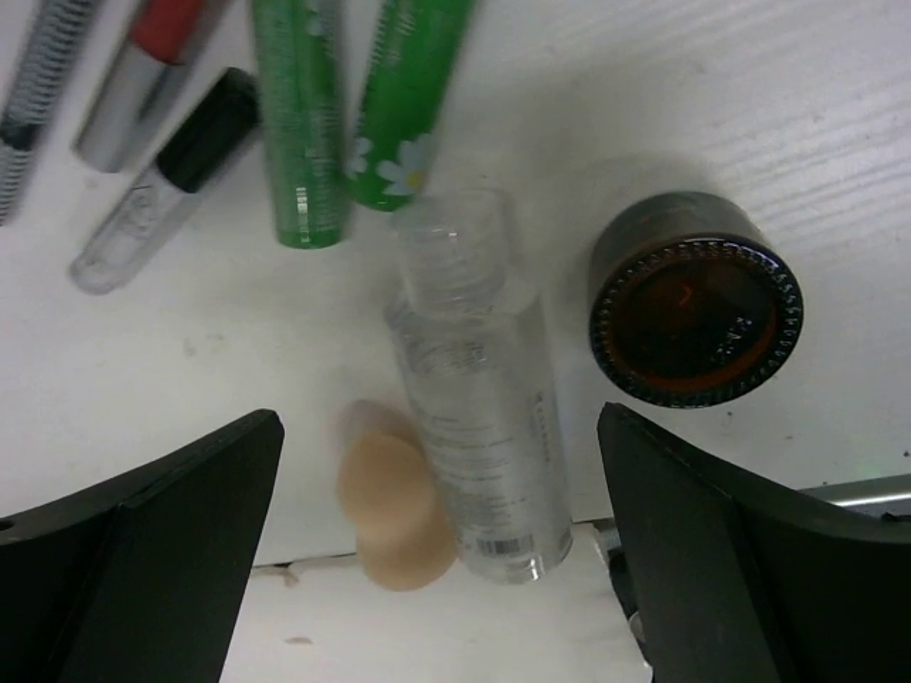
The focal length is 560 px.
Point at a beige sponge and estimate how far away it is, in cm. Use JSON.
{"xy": [392, 505], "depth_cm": 18.7}
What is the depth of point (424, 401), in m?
0.147
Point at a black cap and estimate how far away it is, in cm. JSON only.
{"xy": [211, 131], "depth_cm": 14.4}
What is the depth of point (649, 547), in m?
0.109
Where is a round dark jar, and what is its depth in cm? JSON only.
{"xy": [695, 302], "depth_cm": 12.5}
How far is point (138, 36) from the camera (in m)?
0.131
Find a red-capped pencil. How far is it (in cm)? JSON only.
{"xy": [144, 71], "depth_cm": 13.7}
